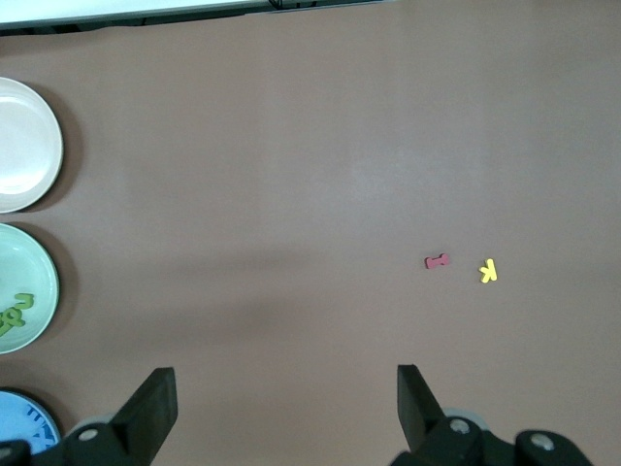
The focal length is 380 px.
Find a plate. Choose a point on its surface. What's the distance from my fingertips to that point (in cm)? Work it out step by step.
Where the fingertips would meet: pixel (287, 371), depth ≈ 16.4 cm
Plate: pixel (31, 138), depth ≈ 56.6 cm
Ahead = object depth − fingertip depth = 56.6 − 16.4 = 40.2 cm
Right of the fingertips ≈ -41.7 cm
Down from the fingertips ≈ -20.6 cm
Total distance = √(ahead² + right² + down²) = √(40.2² + (-41.7)² + (-20.6)²) = 61.5 cm
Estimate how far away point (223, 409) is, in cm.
58.2
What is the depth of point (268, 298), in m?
0.573
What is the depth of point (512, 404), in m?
0.573
